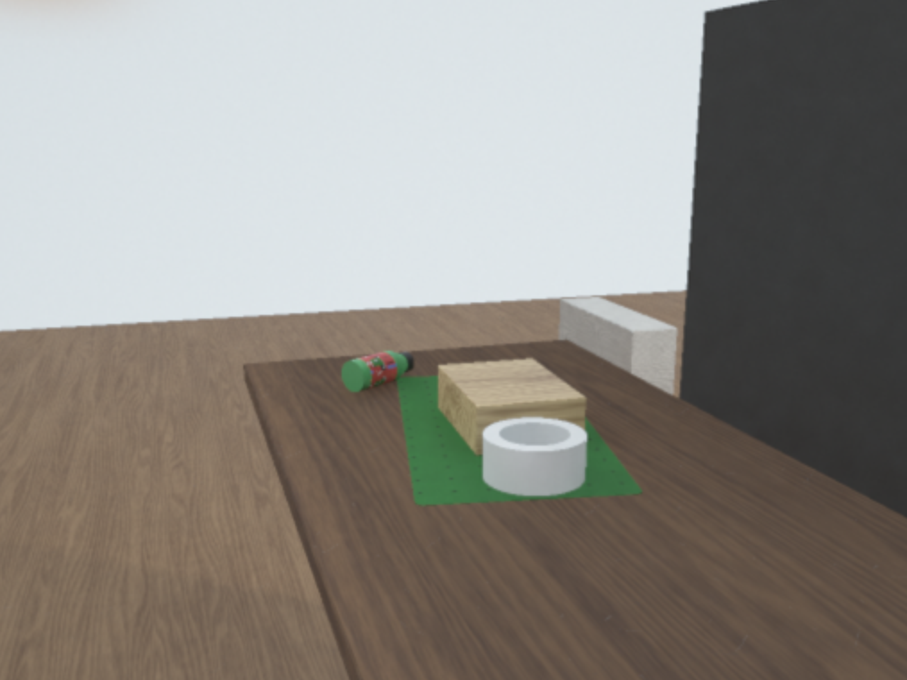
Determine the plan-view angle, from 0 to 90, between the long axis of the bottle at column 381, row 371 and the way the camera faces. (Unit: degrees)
41 degrees
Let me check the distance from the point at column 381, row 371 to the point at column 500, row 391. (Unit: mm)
268 millimetres
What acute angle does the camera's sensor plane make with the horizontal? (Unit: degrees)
77 degrees
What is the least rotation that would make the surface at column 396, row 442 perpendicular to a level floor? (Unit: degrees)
89 degrees
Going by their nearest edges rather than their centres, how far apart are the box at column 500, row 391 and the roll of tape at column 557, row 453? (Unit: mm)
23 millimetres
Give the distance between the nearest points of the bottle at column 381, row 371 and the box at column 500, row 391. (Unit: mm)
120 millimetres
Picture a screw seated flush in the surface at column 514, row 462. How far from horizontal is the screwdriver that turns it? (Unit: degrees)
0 degrees
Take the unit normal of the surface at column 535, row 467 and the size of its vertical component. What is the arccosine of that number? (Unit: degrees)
90 degrees
